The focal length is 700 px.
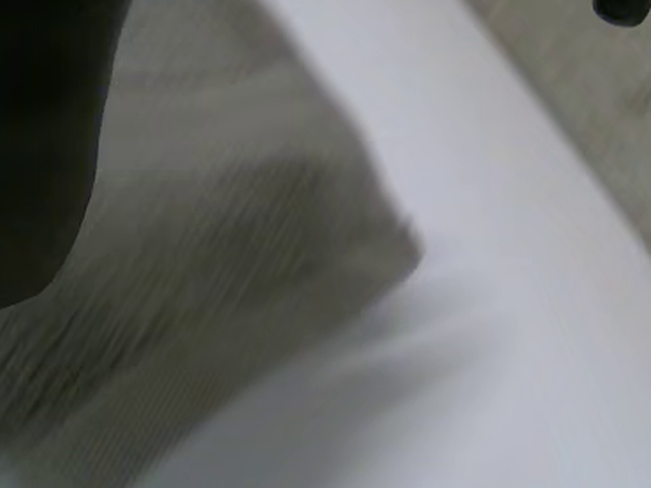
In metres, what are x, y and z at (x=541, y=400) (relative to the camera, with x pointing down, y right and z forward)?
(0.087, 0.120, 0.377)

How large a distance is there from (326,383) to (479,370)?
99mm

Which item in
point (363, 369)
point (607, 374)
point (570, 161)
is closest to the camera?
point (363, 369)

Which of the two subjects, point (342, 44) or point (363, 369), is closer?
point (363, 369)

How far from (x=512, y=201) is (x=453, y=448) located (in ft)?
0.685

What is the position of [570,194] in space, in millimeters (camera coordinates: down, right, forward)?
(-39, 195, 533)

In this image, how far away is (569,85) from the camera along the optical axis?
1.922 feet

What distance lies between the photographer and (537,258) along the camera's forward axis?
1.496ft

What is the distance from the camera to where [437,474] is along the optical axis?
316 mm

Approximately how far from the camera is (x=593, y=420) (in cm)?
39.1

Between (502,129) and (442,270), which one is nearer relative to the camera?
(442,270)

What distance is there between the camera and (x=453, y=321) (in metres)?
0.377

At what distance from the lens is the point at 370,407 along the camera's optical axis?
0.317 m

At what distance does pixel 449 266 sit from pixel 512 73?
280 millimetres

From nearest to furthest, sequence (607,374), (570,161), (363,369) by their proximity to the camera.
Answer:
(363,369) → (607,374) → (570,161)

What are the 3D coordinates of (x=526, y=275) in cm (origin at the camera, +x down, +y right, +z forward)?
(2.1, 13.0, 43.7)

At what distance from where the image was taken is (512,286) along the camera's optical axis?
0.422 m

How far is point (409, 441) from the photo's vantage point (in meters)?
0.319

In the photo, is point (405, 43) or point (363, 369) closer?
point (363, 369)

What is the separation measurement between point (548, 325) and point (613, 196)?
0.207 metres

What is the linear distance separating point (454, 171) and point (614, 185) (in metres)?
0.193

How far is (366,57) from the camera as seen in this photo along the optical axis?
47.9 cm

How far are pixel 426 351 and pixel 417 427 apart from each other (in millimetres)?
43
